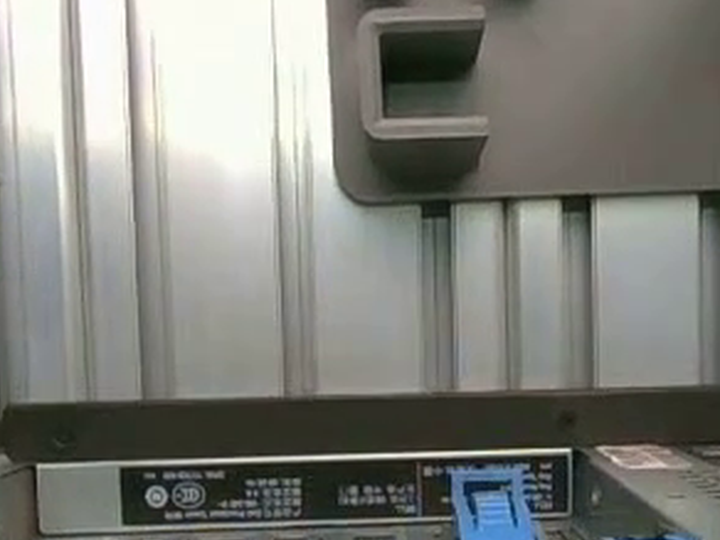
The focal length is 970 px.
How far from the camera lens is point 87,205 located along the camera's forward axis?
288 mm

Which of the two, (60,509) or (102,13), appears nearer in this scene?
(60,509)

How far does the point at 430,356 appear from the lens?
279 mm

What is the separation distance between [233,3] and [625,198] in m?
0.124

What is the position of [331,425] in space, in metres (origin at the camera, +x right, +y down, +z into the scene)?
(-0.007, 0.043, 0.265)

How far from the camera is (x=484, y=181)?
278 mm

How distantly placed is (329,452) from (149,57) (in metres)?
0.122

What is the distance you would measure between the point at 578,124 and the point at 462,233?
0.045 m

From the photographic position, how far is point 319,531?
0.849 feet

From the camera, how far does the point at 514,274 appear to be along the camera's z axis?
280mm

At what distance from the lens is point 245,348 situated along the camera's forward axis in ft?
0.924

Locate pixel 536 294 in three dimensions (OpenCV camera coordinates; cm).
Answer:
(5.1, 0.7, 27.9)

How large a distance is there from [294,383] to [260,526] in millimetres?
42

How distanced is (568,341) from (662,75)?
8.0 cm

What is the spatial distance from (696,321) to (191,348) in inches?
5.75

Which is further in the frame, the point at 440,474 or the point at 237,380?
the point at 237,380

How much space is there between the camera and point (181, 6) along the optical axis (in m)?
0.290

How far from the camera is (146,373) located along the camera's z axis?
0.283 meters

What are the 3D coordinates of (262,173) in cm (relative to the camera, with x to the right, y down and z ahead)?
(-2.7, -2.6, 28.6)

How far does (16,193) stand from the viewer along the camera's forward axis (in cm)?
28.9
